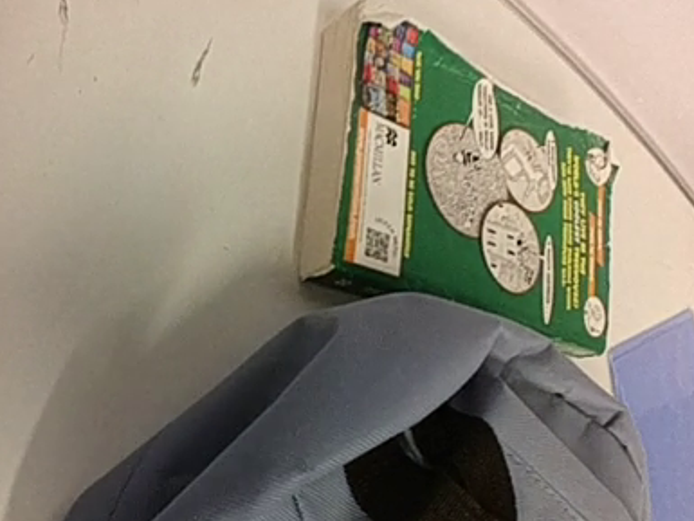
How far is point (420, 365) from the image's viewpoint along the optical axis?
0.191 meters

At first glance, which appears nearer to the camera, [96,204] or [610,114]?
[96,204]

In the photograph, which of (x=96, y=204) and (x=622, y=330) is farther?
(x=622, y=330)

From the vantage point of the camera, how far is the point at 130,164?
0.220 meters

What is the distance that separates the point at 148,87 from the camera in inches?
9.11

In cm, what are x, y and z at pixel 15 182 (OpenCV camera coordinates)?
(-11.5, -2.9, 19.3)

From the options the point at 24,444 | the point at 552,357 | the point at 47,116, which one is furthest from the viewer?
the point at 552,357

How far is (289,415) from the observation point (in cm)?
16.6

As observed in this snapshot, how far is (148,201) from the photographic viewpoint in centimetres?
22.1

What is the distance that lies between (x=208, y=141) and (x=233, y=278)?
57 mm

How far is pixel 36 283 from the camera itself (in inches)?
7.51

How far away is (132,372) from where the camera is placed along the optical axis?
0.204 m

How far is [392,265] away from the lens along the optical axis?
251 millimetres

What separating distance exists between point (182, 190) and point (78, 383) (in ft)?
0.276

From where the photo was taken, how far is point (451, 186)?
0.280 m

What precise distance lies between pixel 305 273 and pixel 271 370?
0.067 meters

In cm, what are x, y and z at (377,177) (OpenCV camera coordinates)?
(1.3, -3.4, 25.4)

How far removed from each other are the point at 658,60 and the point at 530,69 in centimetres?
14.8

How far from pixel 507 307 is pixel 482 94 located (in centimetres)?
10.8

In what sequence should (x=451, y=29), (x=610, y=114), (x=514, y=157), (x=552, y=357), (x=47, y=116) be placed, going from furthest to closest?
1. (x=610, y=114)
2. (x=451, y=29)
3. (x=514, y=157)
4. (x=552, y=357)
5. (x=47, y=116)

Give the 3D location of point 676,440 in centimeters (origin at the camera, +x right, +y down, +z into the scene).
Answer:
(25.6, 12.8, 41.1)

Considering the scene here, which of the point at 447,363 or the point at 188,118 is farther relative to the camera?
the point at 188,118

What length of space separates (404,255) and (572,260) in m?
0.124
